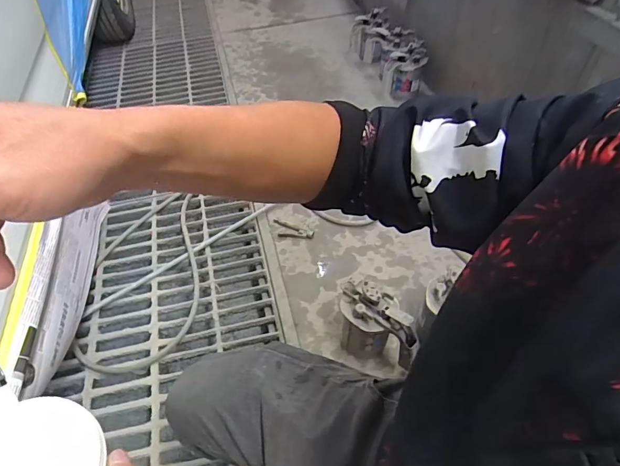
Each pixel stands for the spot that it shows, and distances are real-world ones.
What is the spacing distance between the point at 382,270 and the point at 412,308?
0.14 metres

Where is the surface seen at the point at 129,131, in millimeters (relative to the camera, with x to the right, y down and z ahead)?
(-94, -52, 212)

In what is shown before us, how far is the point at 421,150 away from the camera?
0.30 meters

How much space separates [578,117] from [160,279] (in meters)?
1.01

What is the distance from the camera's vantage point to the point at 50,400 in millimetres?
255

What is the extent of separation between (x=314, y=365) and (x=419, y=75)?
133.7 cm

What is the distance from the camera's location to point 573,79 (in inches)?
40.87

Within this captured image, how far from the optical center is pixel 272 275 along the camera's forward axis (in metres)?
1.08

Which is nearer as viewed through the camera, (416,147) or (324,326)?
(416,147)

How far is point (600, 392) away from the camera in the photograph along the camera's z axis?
0.635ft

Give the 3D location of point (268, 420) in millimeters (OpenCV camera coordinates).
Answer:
(-57, 256, 550)

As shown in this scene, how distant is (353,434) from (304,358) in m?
0.13

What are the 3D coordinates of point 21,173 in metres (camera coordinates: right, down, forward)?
(-0.122, -0.025, 0.170)

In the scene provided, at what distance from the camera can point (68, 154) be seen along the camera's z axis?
184 millimetres

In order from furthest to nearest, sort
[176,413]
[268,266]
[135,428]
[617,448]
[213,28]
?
[213,28]
[268,266]
[135,428]
[176,413]
[617,448]

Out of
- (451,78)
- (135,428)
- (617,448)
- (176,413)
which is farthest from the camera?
(451,78)

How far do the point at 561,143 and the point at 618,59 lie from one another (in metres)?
0.89

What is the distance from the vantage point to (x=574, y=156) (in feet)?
0.72

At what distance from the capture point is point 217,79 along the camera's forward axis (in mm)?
1847

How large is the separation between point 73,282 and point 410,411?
788 millimetres

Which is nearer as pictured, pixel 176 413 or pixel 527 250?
pixel 527 250

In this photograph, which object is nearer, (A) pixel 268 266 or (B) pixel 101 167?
(B) pixel 101 167

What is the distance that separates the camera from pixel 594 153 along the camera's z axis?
214mm
